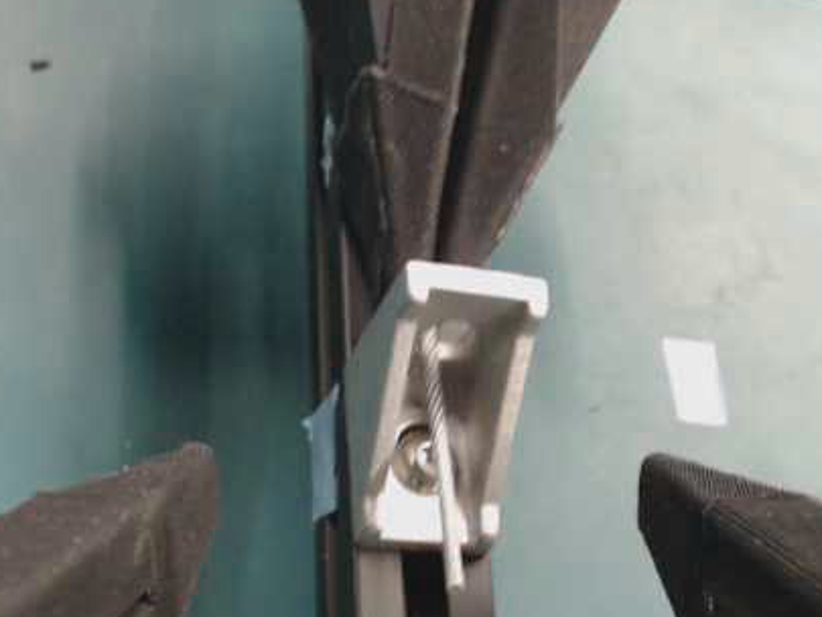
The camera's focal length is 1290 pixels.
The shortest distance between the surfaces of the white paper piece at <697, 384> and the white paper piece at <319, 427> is 77mm.
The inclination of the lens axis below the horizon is 54°.
